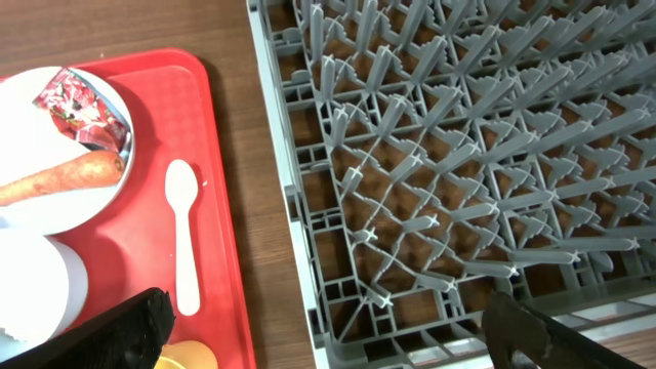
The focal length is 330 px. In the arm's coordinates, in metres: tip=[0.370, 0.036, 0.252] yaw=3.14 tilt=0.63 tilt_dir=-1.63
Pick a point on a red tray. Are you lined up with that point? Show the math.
Red tray: at (124, 242)
Spot straight below the gripper: (316, 271)
Gap right in the picture ≈ -0.202 m
Gap up in the picture ≈ 0.023 m
Picture right, in the arm's axes = (cos(yaw), sin(yaw)) = (cos(3.14), sin(3.14)) = (-1.000, 0.002)
Picture up, in the arm's axes = (-sin(yaw), cos(yaw)) = (-0.002, -1.000)
Move = gap right × picture right + gap up × picture up = -0.202 × (-1.000, 0.002) + 0.023 × (-0.002, -1.000) = (0.202, -0.023) m
Goal = tip + move = (0.370, 0.036) + (0.202, -0.023) = (0.572, 0.013) m
Length of the move = √(0.202² + (-0.023)²) = 0.203 m
Lined up (within 0.02 m)? 0.203 ≥ 0.02, so no
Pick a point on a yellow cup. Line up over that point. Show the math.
Yellow cup: at (188, 354)
Spot straight below the gripper: (316, 271)
Gap right in the picture ≈ -0.111 m
Gap up in the picture ≈ -0.073 m
Picture right, in the arm's axes = (cos(yaw), sin(yaw)) = (cos(3.14), sin(3.14)) = (-1.000, 0.002)
Picture up, in the arm's axes = (-sin(yaw), cos(yaw)) = (-0.002, -1.000)
Move = gap right × picture right + gap up × picture up = -0.111 × (-1.000, 0.002) + (-0.073) × (-0.002, -1.000) = (0.111, 0.073) m
Goal = tip + move = (0.370, 0.036) + (0.111, 0.073) = (0.481, 0.109) m
Length of the move = √(0.111² + 0.073²) = 0.133 m
Lined up before the move (within 0.02 m)? 0.133 ≥ 0.02, so no
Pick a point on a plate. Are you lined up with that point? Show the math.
Plate: at (35, 148)
Spot straight below the gripper: (316, 271)
Gap right in the picture ≈ -0.310 m
Gap up in the picture ≈ 0.125 m
Picture right, in the arm's axes = (cos(yaw), sin(yaw)) = (cos(3.14), sin(3.14)) = (-1.000, 0.002)
Picture up, in the arm's axes = (-sin(yaw), cos(yaw)) = (-0.002, -1.000)
Move = gap right × picture right + gap up × picture up = -0.310 × (-1.000, 0.002) + 0.125 × (-0.002, -1.000) = (0.310, -0.126) m
Goal = tip + move = (0.370, 0.036) + (0.310, -0.126) = (0.680, -0.090) m
Length of the move = √(0.310² + (-0.126)²) = 0.335 m
Lined up (within 0.02 m)? 0.335 ≥ 0.02, so no
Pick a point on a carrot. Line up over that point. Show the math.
Carrot: at (94, 170)
Spot straight below the gripper: (316, 271)
Gap right in the picture ≈ -0.218 m
Gap up in the picture ≈ 0.091 m
Picture right, in the arm's axes = (cos(yaw), sin(yaw)) = (cos(3.14), sin(3.14)) = (-1.000, 0.002)
Picture up, in the arm's axes = (-sin(yaw), cos(yaw)) = (-0.002, -1.000)
Move = gap right × picture right + gap up × picture up = -0.218 × (-1.000, 0.002) + 0.091 × (-0.002, -1.000) = (0.218, -0.091) m
Goal = tip + move = (0.370, 0.036) + (0.218, -0.091) = (0.588, -0.055) m
Length of the move = √(0.218² + (-0.091)²) = 0.236 m
Lined up before the move (within 0.02 m)? 0.236 ≥ 0.02, so no
